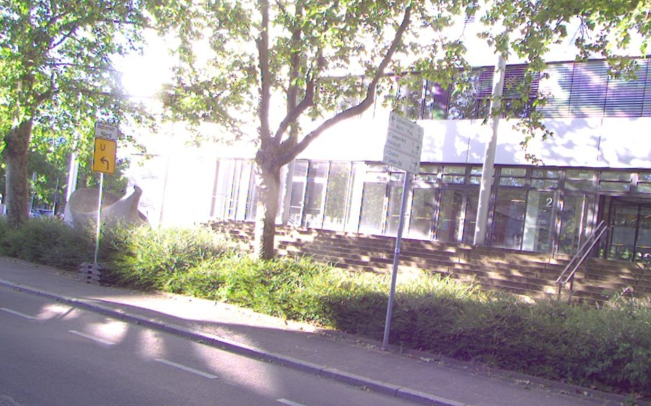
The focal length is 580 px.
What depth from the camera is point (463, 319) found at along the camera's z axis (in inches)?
346

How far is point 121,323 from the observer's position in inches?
390

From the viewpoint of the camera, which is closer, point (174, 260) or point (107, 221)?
point (174, 260)

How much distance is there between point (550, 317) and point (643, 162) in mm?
13399

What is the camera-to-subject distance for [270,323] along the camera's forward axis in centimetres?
1049

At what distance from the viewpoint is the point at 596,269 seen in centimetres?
1500

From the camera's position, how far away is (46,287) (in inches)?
500

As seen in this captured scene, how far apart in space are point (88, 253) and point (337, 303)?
7086mm

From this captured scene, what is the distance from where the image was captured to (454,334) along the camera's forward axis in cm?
862

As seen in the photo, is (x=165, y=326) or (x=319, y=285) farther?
(x=319, y=285)

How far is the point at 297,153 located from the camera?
12.3 meters

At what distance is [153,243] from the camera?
43.0ft

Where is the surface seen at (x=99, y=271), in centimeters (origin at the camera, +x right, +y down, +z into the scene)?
(-498, 150, 1348)

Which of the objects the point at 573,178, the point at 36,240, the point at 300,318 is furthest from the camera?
the point at 573,178

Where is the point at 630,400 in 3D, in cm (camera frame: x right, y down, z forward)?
(387, 242, 687)

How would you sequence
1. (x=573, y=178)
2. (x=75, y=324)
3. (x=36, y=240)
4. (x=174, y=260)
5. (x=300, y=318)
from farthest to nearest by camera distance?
1. (x=573, y=178)
2. (x=36, y=240)
3. (x=174, y=260)
4. (x=300, y=318)
5. (x=75, y=324)

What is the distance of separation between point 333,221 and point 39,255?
15996 millimetres

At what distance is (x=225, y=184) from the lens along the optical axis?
32339 millimetres

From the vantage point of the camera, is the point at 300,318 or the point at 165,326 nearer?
the point at 165,326

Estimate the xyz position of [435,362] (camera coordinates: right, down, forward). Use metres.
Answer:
(1.69, 2.34, 8.60)

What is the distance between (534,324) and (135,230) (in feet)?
33.0

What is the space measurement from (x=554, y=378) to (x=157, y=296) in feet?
27.6

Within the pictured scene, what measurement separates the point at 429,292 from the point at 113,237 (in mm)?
8161
